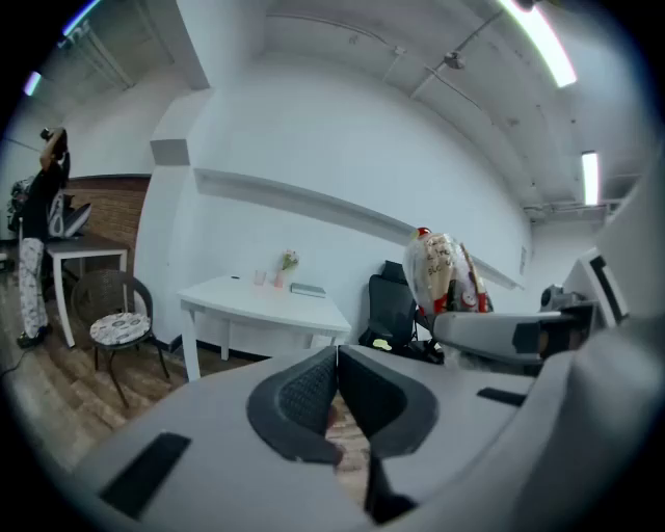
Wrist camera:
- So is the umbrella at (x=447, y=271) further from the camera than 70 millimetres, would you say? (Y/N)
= Y.
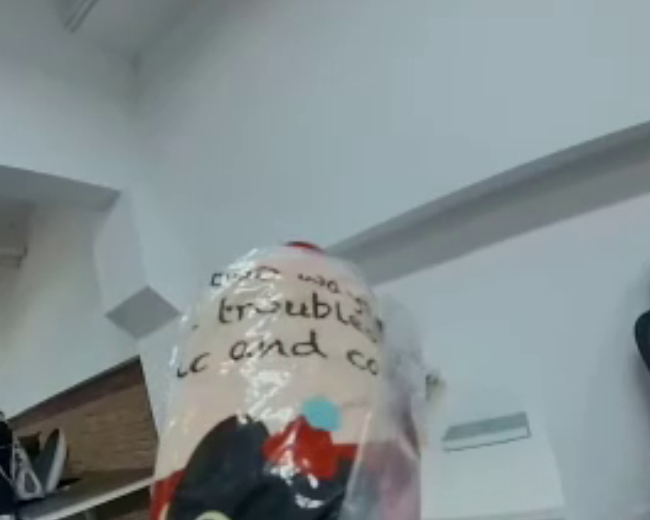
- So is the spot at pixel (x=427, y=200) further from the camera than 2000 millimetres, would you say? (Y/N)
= N.
